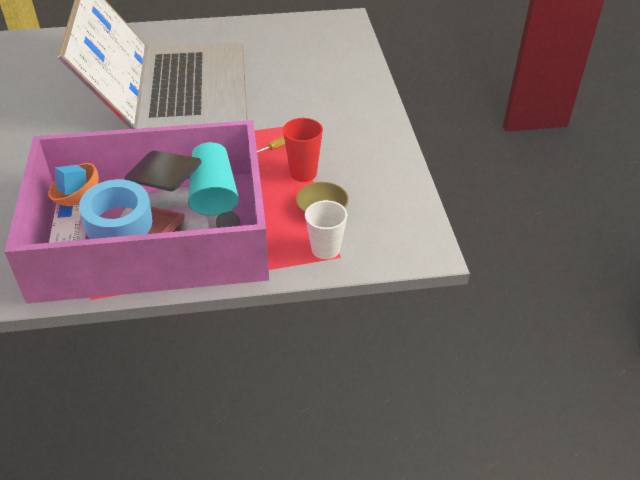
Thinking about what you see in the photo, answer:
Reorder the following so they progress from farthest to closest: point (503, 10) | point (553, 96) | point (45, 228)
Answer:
point (503, 10), point (553, 96), point (45, 228)

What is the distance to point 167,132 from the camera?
1348 mm

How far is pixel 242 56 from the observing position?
1743mm

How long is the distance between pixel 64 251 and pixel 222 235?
0.800 ft

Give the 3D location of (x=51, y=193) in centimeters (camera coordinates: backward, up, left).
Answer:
(-129.7, 8.3, 47.6)

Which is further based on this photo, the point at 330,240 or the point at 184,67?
the point at 184,67

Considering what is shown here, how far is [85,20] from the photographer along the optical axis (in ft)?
5.083

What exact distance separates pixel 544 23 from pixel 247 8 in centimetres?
174.4

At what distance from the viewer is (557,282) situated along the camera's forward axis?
8.225 feet

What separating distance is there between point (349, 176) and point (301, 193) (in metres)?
0.122

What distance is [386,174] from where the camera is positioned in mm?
1445

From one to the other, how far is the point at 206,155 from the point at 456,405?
125.9cm

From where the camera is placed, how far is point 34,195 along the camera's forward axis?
1.261m

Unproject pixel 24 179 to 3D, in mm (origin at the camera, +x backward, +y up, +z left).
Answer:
(-1241, 103, 502)

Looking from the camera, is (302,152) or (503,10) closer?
(302,152)

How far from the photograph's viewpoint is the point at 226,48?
5.806ft

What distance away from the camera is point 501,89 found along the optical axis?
337.3cm
